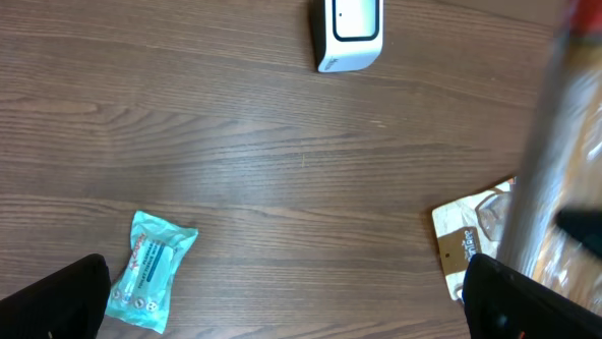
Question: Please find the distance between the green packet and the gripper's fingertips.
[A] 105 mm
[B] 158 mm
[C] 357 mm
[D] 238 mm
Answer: [C] 357 mm

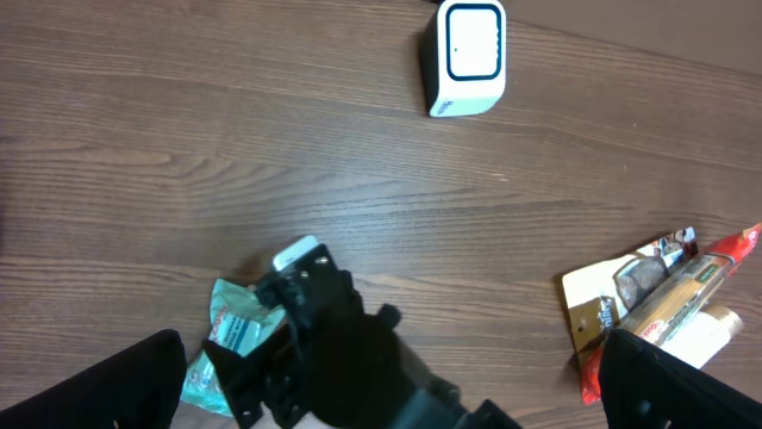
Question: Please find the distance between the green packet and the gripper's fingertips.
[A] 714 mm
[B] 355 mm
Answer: [B] 355 mm

